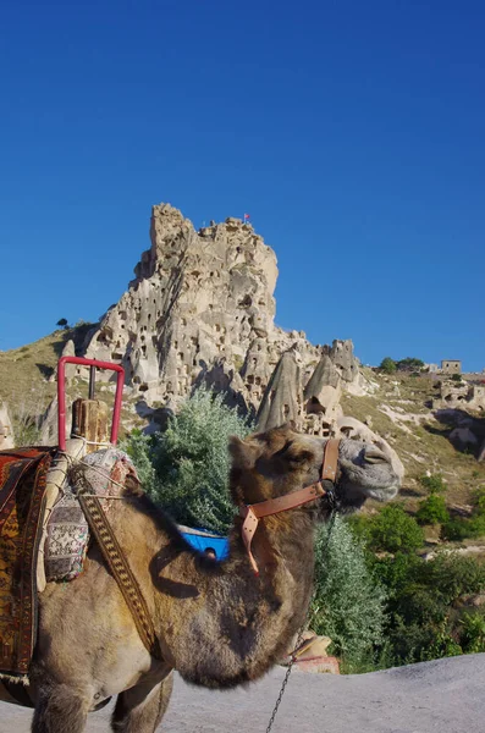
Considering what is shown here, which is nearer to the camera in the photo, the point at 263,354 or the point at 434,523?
the point at 434,523

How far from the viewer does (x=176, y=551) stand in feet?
12.2

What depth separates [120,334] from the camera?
2373 inches

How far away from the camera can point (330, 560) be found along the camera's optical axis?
14.5 m

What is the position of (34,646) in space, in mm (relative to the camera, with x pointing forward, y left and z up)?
(3562, 1011, -1365)

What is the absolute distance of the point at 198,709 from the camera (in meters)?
6.98

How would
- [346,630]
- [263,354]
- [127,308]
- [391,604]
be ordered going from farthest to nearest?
[127,308] > [263,354] > [391,604] > [346,630]

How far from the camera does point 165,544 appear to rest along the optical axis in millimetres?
3758

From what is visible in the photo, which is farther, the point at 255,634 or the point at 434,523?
the point at 434,523

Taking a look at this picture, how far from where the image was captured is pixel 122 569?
11.8 ft

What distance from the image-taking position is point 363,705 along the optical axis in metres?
7.80

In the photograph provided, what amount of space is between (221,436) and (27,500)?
1989cm

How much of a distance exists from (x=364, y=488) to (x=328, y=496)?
7.4 inches

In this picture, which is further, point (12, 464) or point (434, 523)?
point (434, 523)

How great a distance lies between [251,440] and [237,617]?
90 centimetres

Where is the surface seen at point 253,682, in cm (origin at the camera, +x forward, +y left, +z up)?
(338, -5, -146)

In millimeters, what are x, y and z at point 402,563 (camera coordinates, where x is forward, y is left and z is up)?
(19719, -4312, -5316)

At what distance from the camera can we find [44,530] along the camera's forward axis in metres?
3.66

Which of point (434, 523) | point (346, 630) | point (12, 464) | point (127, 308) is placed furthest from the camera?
point (127, 308)

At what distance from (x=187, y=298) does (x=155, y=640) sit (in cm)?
5965

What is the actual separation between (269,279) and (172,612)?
7537 cm

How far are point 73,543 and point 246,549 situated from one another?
33.4 inches

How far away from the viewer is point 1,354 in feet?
225
